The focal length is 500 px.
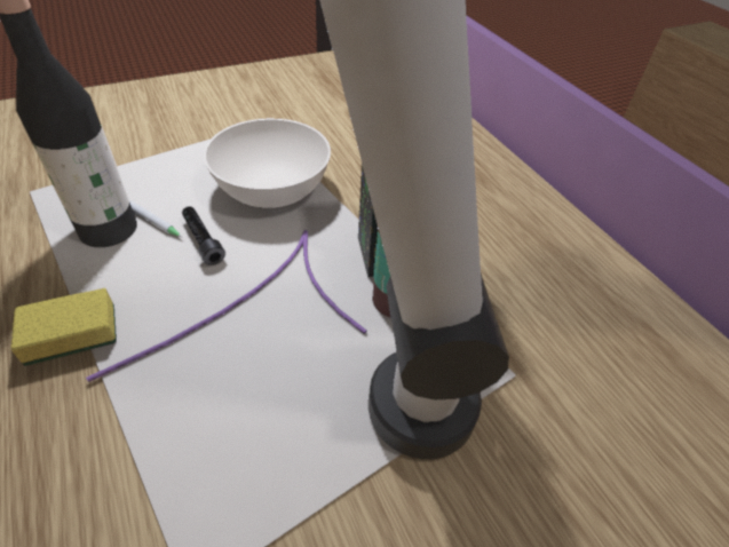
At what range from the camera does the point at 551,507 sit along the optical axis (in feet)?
1.525

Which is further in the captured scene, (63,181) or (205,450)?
(63,181)

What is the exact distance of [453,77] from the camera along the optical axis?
0.238 metres

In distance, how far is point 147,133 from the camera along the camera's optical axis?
863mm

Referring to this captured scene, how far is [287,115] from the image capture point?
0.926m

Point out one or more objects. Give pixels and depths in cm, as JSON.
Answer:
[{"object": "sponge", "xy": [63, 326], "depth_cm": 53.6}, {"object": "marker", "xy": [155, 220], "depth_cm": 69.0}, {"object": "bottle", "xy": [66, 134], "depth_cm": 54.8}]

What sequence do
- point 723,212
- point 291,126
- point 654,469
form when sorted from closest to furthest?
point 654,469 < point 723,212 < point 291,126

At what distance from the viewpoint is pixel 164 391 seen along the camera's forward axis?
0.524 m

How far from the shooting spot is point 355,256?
675mm

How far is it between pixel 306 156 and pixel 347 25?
576mm

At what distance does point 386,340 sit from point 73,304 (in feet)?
1.153

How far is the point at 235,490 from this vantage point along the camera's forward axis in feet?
1.507

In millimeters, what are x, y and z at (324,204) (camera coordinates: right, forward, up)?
(-60, 748, 103)

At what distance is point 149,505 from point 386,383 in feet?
0.792

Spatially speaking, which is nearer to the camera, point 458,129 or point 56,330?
point 458,129

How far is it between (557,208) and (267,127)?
0.466m

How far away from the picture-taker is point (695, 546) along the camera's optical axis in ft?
1.468

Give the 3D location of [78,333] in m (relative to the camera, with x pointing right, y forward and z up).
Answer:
(-0.303, 0.532, -0.064)
